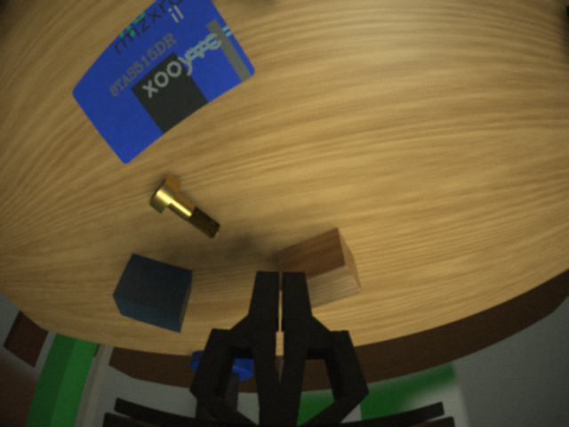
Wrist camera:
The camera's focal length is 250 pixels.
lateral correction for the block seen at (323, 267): right
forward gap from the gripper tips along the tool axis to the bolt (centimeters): 2.9
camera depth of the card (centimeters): 8.9
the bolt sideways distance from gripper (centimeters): 5.0 to the left
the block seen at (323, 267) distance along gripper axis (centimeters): 1.5
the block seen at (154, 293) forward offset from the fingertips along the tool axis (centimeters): 1.2
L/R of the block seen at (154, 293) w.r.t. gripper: left
